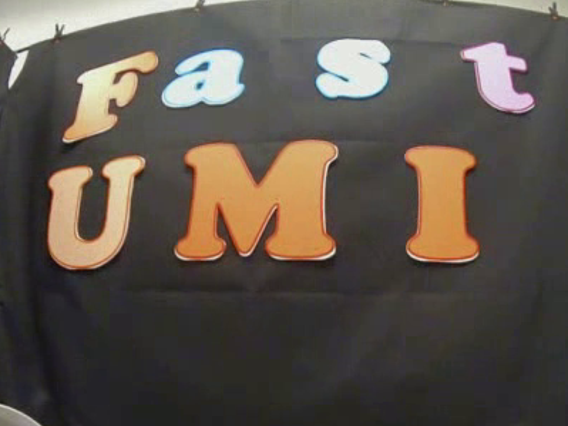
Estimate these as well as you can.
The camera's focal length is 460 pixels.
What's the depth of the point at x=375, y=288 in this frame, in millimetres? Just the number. 1126
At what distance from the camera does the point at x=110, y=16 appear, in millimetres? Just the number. 1762
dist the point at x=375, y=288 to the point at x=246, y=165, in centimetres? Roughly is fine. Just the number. 54
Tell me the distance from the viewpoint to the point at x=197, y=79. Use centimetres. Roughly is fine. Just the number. 148
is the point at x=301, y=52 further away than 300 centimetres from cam no
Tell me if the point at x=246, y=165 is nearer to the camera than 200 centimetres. yes
